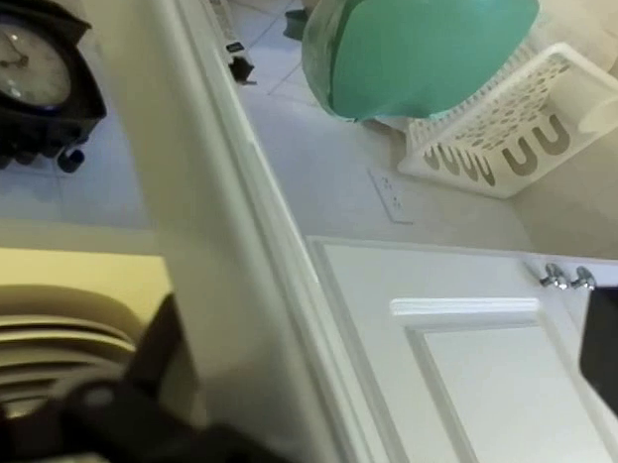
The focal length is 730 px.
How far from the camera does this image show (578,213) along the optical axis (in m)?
1.57

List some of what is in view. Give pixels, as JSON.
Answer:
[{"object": "cabinet door", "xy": [200, 168]}]

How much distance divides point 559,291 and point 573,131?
89.7 cm

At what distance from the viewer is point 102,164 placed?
2.836 ft

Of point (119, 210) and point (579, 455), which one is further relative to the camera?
point (119, 210)

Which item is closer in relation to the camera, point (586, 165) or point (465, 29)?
point (465, 29)

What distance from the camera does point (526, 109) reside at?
1558mm

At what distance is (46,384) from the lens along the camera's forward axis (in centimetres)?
41.9

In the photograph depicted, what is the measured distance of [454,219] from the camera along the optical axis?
4.648ft

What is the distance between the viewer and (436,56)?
2.949 ft

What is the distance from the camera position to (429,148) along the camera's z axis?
136.2 centimetres

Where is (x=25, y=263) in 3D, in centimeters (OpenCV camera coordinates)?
(-16.2, 1.8, 40.6)

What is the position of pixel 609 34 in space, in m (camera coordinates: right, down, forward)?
(0.583, -0.385, 1.466)

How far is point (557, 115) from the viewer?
157.8cm

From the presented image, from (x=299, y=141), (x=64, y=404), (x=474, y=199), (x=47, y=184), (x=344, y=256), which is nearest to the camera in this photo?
(x=64, y=404)

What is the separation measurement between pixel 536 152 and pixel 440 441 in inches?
48.73

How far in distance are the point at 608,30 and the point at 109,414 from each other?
153.0 centimetres

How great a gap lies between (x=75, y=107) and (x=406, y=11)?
1.272 feet
